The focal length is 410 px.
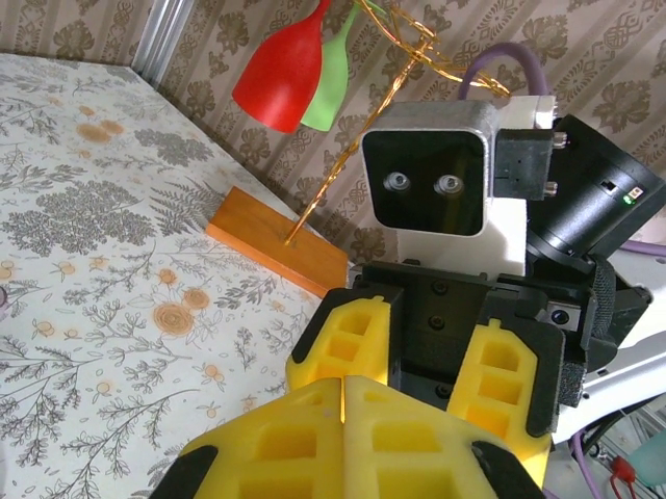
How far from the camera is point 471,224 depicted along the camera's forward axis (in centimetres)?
14.2

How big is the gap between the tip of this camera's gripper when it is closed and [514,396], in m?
0.051

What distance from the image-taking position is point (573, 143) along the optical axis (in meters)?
0.188

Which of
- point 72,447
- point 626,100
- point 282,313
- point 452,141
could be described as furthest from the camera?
point 626,100

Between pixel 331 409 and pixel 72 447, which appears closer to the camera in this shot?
pixel 331 409

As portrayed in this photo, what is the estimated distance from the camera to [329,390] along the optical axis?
8.4 cm

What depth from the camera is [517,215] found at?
0.144m

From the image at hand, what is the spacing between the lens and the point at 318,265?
0.597 m

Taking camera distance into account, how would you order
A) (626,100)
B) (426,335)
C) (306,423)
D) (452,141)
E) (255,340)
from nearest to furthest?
(306,423) < (452,141) < (426,335) < (255,340) < (626,100)

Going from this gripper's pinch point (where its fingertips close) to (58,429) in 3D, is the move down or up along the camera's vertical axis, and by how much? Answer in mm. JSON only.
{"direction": "down", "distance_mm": 91}

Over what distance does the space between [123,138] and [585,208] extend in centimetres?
58.0

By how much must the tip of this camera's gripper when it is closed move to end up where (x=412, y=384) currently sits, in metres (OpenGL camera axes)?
(0.030, -0.022, -0.075)

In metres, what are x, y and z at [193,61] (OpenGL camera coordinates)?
(-0.270, 0.355, -0.757)

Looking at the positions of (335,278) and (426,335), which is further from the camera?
(335,278)

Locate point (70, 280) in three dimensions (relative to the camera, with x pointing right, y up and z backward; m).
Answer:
(-0.242, -0.027, -0.364)

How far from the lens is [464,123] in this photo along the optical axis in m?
0.124

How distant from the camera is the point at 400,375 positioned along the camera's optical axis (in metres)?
0.169

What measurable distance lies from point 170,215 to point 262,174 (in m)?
0.295

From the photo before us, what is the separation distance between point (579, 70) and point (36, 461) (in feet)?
2.382

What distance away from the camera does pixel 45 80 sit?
1.830 ft

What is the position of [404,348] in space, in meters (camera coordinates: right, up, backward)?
(0.028, -0.041, -0.167)

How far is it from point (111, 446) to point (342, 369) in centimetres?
25.5

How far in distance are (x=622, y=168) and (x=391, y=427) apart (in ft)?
0.568

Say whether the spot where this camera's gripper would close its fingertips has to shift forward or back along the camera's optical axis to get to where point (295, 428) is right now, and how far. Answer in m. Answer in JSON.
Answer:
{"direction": "back", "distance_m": 0.022}

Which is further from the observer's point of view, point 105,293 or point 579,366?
point 105,293

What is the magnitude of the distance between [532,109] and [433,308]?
0.079 meters

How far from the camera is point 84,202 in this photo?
441 mm
